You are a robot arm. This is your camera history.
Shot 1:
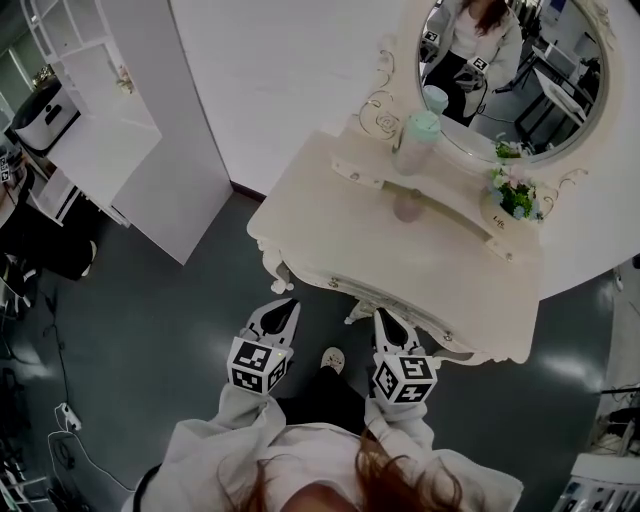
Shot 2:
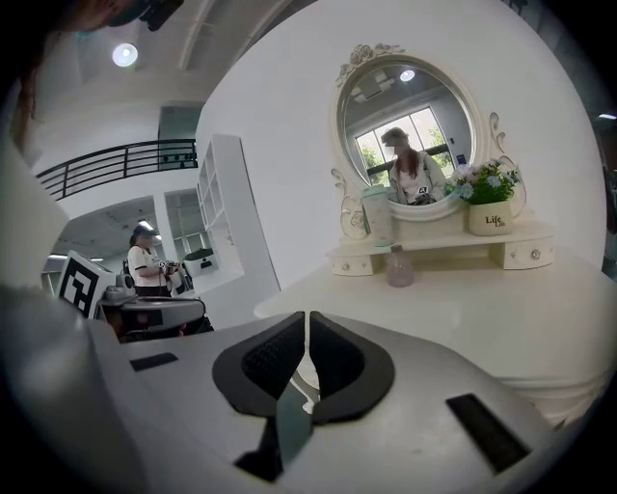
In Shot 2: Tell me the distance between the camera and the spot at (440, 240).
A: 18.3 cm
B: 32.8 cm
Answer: B
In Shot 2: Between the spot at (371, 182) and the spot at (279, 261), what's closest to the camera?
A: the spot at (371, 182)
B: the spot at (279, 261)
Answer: A
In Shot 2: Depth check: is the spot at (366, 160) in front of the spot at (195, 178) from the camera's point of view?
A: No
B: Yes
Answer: B
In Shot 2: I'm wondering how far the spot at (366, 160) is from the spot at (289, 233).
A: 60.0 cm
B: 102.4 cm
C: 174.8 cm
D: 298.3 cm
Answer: A
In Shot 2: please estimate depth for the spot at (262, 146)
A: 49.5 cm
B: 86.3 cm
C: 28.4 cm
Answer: B
